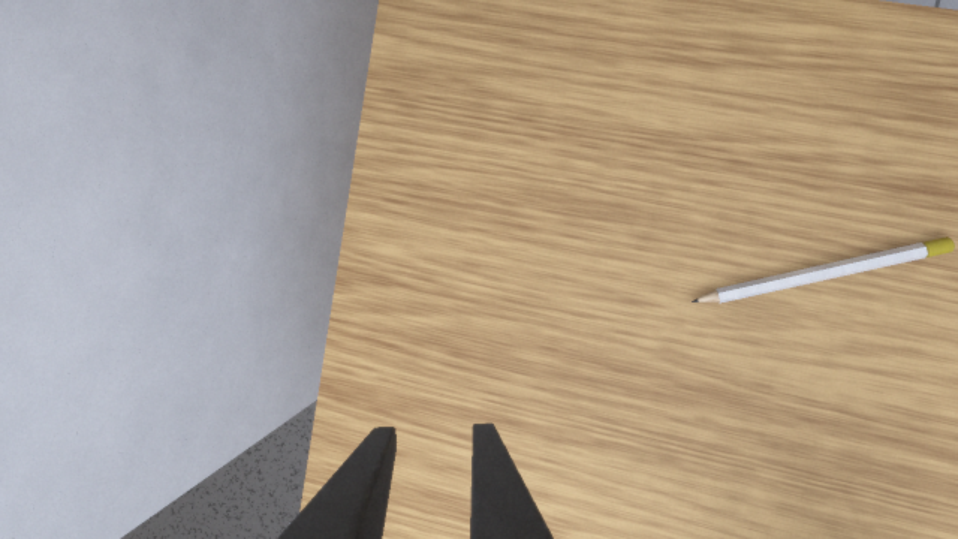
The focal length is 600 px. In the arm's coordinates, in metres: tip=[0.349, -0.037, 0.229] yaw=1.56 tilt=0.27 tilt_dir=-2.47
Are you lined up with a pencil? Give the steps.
Pencil: at (830, 270)
Going straight down, the gripper lands at: (537, 280)
Gap right in the image: about 0.163 m
Gap up in the image: about 0.005 m
Image right, in the arm's axes = (cos(yaw), sin(yaw)) = (cos(1.56), sin(1.56)) = (0.011, 1.000)
Image up, in the arm's axes = (-sin(yaw), cos(yaw)) = (-1.000, 0.011)
Move = gap right * image right + gap up * image up = 0.163 * (0.011, 1.000) + 0.005 * (-1.000, 0.011) = (-0.003, 0.163) m
Target = tip + move = (0.349, -0.037) + (-0.003, 0.163) = (0.346, 0.126) m
Distance to move = sqrt((-0.003)^2 + 0.163^2) = 0.163 m
Lined up (within 0.02 m)? 0.163 >= 0.02, so no
